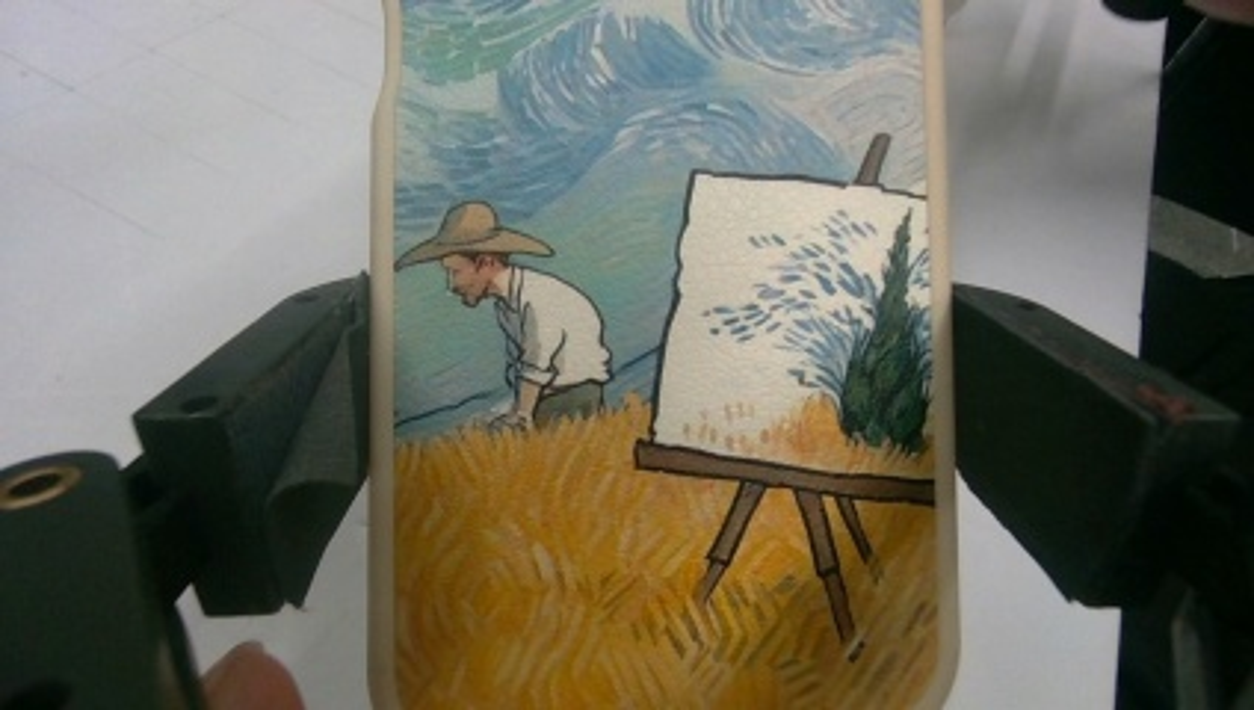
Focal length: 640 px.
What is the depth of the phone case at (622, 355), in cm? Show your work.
Physical span ≈ 7.9 cm
Edges: (374, 355), (947, 355)
Span in pixels = 947 − 374 = 573 px
Depth = focal length × physical span ÷ span in pixels = 640 × 7.9 ÷ 573 = 8.8 cm
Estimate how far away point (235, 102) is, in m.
0.279
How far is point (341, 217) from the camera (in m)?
0.260
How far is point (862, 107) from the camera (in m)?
0.093
